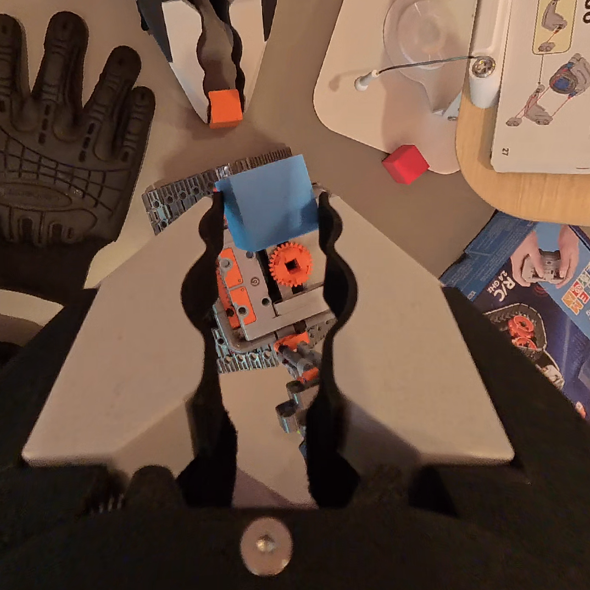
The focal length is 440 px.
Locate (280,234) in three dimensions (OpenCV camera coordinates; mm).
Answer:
(-5, -22, 142)

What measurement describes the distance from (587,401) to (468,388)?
0.446 m

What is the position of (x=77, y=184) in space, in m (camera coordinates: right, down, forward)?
(-0.167, -0.088, 0.320)

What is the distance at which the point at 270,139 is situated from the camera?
0.377 metres

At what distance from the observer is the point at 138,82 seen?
1.113ft

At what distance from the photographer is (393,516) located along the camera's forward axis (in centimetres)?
5.7

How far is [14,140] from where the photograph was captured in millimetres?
297

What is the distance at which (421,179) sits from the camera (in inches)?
16.64

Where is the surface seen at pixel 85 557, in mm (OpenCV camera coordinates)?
(-23, 28, 51)

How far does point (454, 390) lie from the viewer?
76 mm

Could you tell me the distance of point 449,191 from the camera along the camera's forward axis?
0.433m

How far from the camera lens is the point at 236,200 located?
0.135 metres

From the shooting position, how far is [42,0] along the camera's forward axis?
308 mm
